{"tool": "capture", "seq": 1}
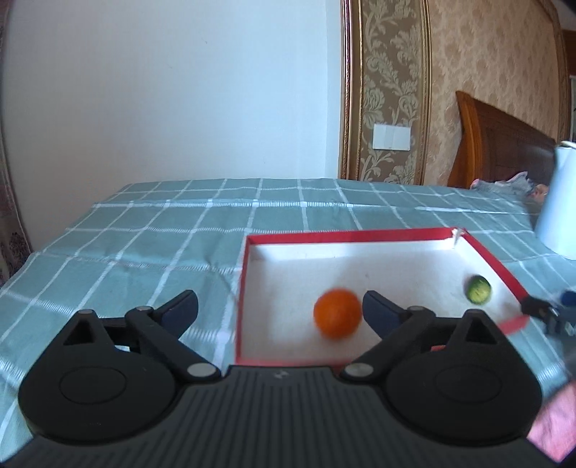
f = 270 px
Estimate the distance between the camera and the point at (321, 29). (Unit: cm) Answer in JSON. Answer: {"result_cm": 71.9}
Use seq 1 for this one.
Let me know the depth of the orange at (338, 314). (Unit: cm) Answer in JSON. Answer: {"result_cm": 20.2}
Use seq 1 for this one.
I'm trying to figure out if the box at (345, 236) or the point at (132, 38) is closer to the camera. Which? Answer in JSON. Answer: {"result": "box at (345, 236)"}
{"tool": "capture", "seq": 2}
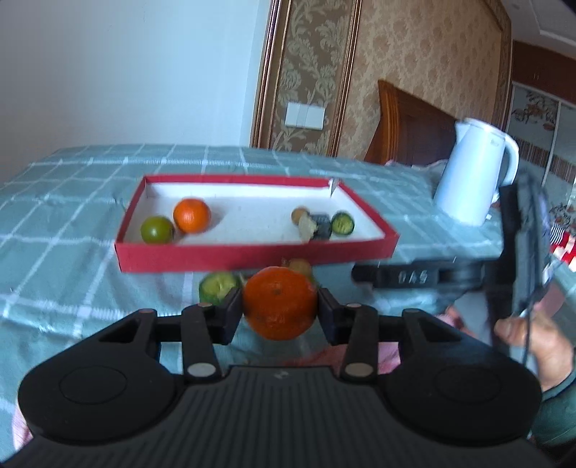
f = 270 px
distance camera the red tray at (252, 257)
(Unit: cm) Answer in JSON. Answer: {"result_cm": 24.8}
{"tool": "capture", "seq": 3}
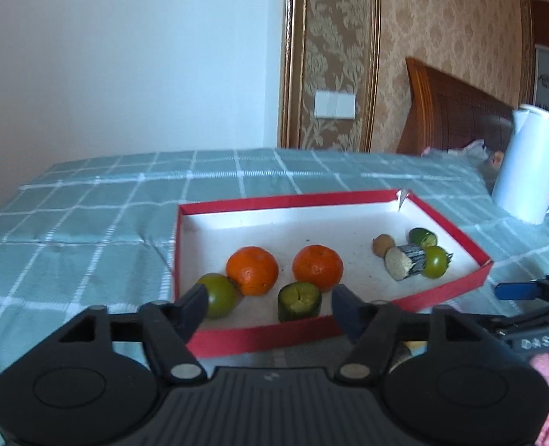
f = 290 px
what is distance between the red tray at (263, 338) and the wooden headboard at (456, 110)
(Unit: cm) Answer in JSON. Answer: {"result_cm": 150.5}
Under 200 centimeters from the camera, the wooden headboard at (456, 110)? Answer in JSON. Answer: {"result": true}
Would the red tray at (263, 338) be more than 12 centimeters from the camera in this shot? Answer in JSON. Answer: {"result": true}
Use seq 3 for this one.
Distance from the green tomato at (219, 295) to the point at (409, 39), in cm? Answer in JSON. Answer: {"result_cm": 131.2}
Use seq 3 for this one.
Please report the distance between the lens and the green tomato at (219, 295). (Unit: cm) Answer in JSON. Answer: {"result_cm": 20.4}
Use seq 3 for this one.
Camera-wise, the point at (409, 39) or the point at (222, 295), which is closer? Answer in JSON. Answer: {"result": "point at (222, 295)"}
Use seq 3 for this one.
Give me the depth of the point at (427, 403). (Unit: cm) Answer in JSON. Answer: {"result_cm": 4.5}
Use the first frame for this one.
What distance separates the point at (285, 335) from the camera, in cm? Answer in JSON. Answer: {"result_cm": 22.4}
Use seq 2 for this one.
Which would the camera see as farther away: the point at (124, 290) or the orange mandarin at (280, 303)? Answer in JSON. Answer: {"result": "point at (124, 290)"}
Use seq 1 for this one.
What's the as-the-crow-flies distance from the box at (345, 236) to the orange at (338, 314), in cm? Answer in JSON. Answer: {"result_cm": 15.0}
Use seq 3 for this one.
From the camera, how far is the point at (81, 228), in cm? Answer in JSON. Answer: {"result_cm": 31.5}
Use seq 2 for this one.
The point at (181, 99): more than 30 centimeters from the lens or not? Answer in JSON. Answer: {"result": true}
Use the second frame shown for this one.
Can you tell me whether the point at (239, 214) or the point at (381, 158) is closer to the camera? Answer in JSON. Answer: {"result": "point at (239, 214)"}
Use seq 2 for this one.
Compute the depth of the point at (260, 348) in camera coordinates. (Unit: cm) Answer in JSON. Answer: {"result_cm": 17.9}
